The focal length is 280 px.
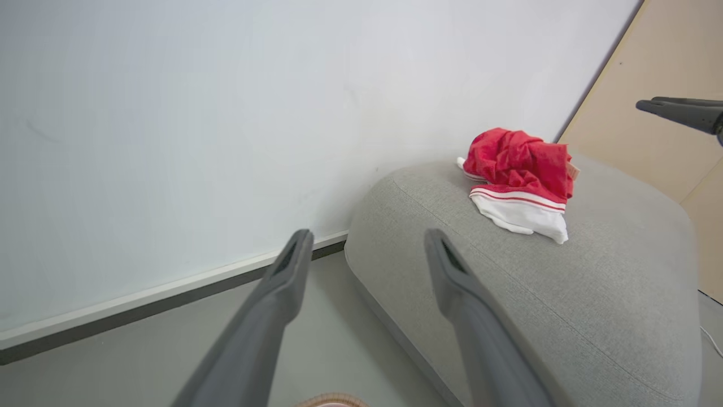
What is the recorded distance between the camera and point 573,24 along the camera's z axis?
839 millimetres

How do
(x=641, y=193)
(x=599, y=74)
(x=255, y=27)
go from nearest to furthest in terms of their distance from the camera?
(x=255, y=27), (x=641, y=193), (x=599, y=74)

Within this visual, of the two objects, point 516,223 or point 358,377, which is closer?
point 516,223

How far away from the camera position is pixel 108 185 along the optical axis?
0.36m

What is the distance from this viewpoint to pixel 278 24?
37.2 cm

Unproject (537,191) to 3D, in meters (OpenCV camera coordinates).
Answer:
(0.257, -0.034, 0.401)

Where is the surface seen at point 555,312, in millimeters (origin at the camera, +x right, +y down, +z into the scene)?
(242, 123, 339)

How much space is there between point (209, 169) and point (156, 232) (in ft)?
0.44

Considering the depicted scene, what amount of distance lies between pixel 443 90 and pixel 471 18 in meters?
0.15

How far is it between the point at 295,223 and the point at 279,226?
0.04 m

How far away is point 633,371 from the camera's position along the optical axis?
0.29m

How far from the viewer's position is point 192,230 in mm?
476

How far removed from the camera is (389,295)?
51.3 centimetres

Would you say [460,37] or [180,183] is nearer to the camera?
[180,183]

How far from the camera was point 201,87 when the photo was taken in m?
0.36

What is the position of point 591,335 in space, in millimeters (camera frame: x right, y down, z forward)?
(273, 144, 318)

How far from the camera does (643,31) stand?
96.6 cm

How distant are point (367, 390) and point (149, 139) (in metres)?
0.54

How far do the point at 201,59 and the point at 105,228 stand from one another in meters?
0.28

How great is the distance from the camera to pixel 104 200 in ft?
1.20

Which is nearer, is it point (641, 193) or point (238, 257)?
point (238, 257)

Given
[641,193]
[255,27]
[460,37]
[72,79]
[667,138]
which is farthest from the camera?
[667,138]

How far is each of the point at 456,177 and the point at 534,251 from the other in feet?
0.62
